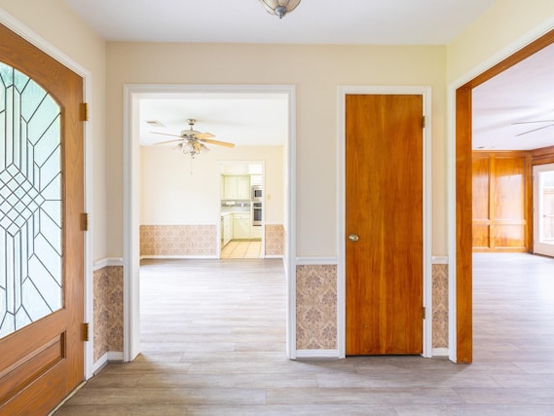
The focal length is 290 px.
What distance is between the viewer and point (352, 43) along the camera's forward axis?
87.1 inches

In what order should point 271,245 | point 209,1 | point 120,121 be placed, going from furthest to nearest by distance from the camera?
point 271,245 > point 120,121 > point 209,1

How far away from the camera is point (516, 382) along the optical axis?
6.38ft

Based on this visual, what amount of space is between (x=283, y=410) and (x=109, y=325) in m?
1.47

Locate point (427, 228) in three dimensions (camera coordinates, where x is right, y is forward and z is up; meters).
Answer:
(1.18, 2.25, -0.16)

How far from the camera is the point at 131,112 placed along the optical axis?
2.22 metres

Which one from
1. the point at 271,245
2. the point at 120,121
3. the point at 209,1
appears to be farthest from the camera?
the point at 271,245

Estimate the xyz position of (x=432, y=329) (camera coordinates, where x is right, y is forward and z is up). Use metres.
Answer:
(1.23, 2.27, -0.96)

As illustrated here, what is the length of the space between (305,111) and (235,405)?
2.06 meters

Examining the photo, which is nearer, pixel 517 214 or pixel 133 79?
pixel 133 79

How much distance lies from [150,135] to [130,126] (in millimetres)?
3240

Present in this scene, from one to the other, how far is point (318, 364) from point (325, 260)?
2.54ft

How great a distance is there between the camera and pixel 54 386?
1683 mm

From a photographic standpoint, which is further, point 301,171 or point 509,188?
point 509,188

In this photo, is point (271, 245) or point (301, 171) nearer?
point (301, 171)

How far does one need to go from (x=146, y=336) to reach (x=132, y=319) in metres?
0.51

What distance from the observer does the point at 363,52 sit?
2.24 meters

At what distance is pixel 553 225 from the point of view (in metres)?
6.43

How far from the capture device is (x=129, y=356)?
2.20m

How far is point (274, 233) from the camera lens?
6.27m

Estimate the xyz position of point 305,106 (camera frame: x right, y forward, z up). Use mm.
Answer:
(221, 2237, 790)

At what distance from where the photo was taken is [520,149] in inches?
264

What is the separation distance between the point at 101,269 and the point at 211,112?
2574 millimetres
